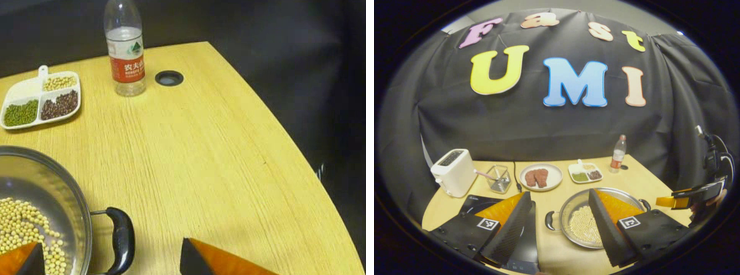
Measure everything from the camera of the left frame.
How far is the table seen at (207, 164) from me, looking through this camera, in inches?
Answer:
14.4
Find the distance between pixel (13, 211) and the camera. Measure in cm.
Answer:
27.3
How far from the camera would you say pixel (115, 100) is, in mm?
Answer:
461
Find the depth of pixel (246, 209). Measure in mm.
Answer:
315
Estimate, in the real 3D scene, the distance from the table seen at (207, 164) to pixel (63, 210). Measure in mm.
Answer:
198
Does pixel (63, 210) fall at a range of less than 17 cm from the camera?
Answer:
No
